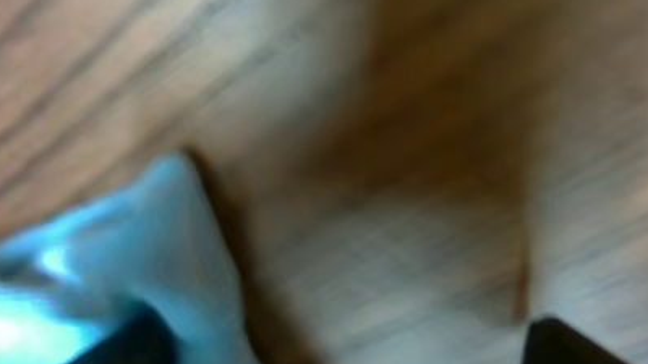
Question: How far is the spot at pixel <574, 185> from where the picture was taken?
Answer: 9.2 cm

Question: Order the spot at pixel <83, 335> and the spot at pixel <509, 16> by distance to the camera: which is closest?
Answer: the spot at pixel <509, 16>

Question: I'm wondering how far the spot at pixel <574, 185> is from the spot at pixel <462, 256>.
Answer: 2.4 cm

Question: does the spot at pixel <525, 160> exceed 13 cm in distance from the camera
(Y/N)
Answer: N

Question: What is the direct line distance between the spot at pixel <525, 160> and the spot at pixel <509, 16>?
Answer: 2.5 cm

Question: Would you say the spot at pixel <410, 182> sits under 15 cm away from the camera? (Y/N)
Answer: Y

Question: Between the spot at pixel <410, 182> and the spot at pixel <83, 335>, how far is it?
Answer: 7.1 cm

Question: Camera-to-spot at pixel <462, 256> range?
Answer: 10.0 cm

